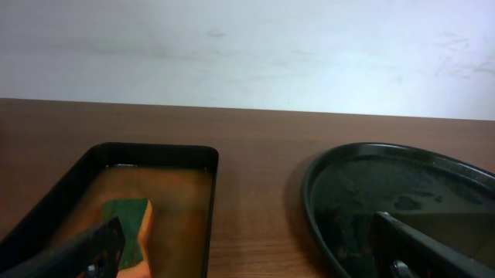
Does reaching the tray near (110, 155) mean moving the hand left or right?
left

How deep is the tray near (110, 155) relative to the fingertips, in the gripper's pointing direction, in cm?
25.6cm

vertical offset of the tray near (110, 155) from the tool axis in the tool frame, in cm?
down: 11.5cm

